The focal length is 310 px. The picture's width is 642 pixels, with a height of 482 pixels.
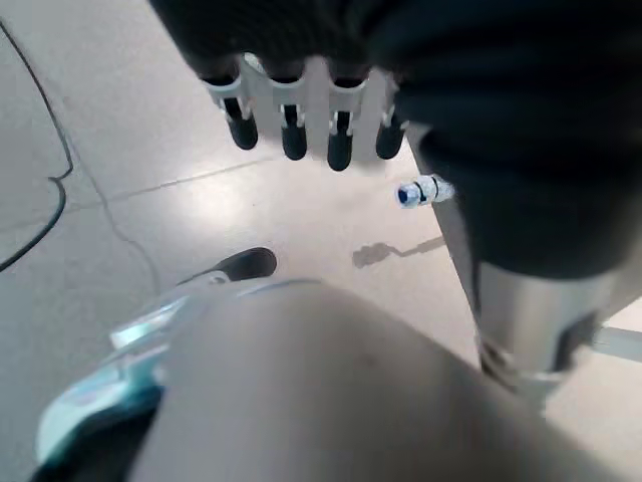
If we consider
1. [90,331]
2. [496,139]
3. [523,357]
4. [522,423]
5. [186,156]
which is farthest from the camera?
[186,156]

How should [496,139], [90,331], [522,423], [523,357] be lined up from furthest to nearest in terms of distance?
[90,331] → [522,423] → [523,357] → [496,139]

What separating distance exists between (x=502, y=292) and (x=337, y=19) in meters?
0.074

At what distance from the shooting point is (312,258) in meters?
0.622

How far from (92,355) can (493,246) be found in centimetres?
63.9

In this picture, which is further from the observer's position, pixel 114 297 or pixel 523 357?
pixel 114 297

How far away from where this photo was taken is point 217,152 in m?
0.608

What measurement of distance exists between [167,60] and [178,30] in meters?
0.678

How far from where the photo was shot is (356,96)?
0.508ft

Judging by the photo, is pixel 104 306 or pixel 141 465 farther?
pixel 104 306

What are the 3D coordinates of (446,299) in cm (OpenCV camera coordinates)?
(25.7, 8.9, 67.9)

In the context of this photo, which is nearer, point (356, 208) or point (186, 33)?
point (186, 33)

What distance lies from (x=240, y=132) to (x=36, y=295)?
563 millimetres

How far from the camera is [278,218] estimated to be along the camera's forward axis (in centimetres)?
61.8

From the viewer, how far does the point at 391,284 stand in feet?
2.146

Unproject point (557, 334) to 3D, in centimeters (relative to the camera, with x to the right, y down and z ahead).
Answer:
(5.6, 1.9, 7.7)

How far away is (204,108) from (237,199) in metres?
0.189

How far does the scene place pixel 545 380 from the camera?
0.086 metres

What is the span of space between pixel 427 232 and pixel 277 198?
1.095 ft

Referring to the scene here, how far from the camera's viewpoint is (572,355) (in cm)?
8.1

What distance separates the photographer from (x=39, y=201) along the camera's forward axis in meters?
0.526

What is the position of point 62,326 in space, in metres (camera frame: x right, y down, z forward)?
(-0.435, 0.112, 0.513)

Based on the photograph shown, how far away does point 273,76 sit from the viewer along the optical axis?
0.424 ft
